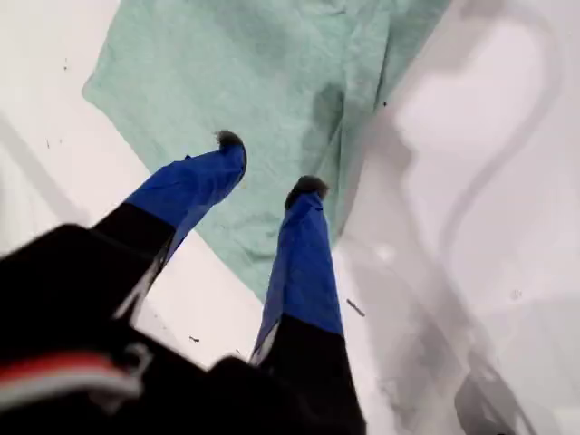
camera-to-pixel 337,247 minus camera-to-pixel 517,320 in meters? Format: JSON
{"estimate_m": 0.047}
What depth does the camera see pixel 484,304 at in meters? Format: JSON
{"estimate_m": 0.271}
Pixel 373,294 — depth in meters? Format: JSON
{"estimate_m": 0.305}
Measure the straight-line distance from pixel 373,294 to pixel 517,320. (Unit: meters) Format: JSON
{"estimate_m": 0.087}
Say the depth of pixel 421,231. (Unit: meters) Format: JSON
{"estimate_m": 0.281}
I want to know how far pixel 547,128 is from the camera. (Unit: meters) Format: JSON
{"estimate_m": 0.242}
